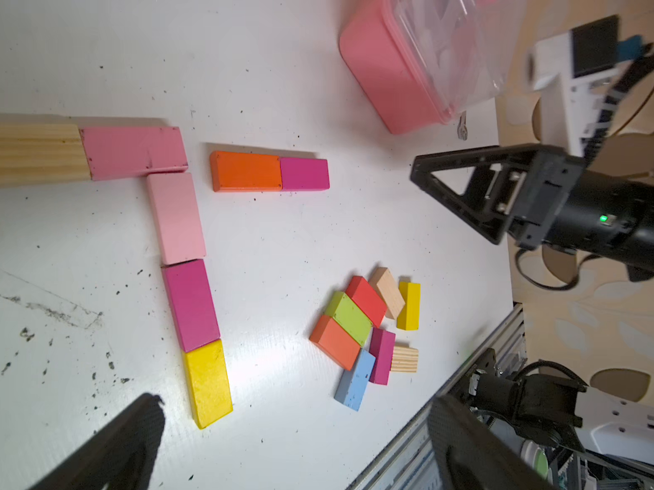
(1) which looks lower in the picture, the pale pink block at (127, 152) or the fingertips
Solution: the fingertips
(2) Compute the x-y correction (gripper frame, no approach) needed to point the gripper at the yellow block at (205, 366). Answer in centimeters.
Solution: left: 7.1, down: 8.5
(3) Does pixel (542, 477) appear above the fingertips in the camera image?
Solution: no
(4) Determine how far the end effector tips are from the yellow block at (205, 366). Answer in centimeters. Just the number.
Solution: 14.4
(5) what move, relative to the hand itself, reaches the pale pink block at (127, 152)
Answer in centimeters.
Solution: left: 11.3, up: 5.8, forward: 13.1
